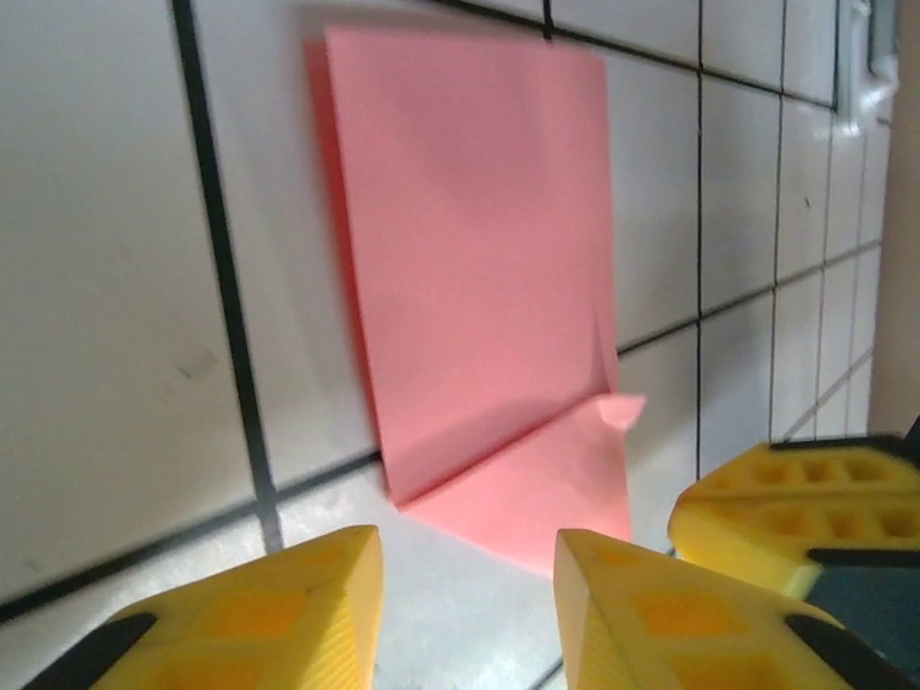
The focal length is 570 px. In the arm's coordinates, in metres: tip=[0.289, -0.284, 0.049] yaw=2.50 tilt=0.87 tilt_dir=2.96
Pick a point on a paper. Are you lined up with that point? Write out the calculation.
Paper: pixel (467, 166)
Spot straight below the gripper: (329, 494)
Error right in the picture ≈ 0.041 m
Error up in the picture ≈ 0.073 m
Picture right, in the arm's axes = (cos(yaw), sin(yaw)) = (cos(2.50), sin(2.50)) = (-0.801, 0.598)
Picture up, in the arm's axes = (-sin(yaw), cos(yaw)) = (-0.598, -0.801)
Move = error right · picture right + error up · picture up = 0.041 · (-0.801, 0.598) + 0.073 · (-0.598, -0.801) = (-0.076, -0.034) m
Target = tip + move = (0.289, -0.284) + (-0.076, -0.034) = (0.213, -0.318) m
Length of the move = √((-0.076)² + (-0.034)²) = 0.083 m
Lined up (within 0.02 m)? 0.083 ≥ 0.02, so no
